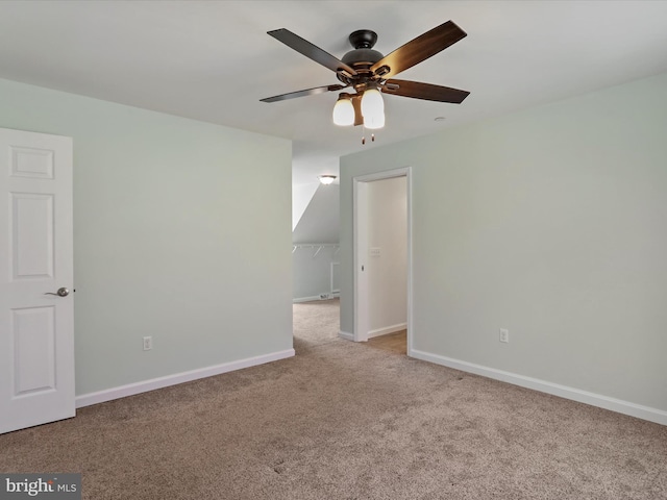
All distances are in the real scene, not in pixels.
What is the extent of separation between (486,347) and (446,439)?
4.47 feet

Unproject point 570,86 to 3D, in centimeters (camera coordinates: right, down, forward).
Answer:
(170, -117, 279)

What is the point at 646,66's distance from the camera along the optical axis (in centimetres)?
247

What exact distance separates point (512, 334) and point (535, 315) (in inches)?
10.9

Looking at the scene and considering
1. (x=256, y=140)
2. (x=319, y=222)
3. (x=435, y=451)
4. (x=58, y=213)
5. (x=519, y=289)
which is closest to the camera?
(x=435, y=451)

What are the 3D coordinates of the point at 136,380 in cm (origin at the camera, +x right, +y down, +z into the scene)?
(-164, 108, 323)

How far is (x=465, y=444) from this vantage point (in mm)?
2365

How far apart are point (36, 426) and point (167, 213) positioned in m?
1.78

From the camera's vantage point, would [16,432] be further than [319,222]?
No

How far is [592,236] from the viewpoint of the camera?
2920 mm

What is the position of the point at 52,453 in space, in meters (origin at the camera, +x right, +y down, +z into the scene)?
(-1.64, 1.19, 2.27)

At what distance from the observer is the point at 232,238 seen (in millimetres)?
3816

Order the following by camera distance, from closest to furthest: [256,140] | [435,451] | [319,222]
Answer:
1. [435,451]
2. [256,140]
3. [319,222]

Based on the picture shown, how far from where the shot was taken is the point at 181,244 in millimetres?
3488

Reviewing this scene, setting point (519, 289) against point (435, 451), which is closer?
point (435, 451)

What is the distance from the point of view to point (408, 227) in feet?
13.8

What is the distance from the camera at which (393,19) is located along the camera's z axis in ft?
6.33

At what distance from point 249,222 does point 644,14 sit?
3239mm

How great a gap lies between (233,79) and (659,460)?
3.46 metres

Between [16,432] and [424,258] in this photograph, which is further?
[424,258]

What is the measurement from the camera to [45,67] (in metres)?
2.47

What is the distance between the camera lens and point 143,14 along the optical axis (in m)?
1.90

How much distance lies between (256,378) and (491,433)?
2008mm
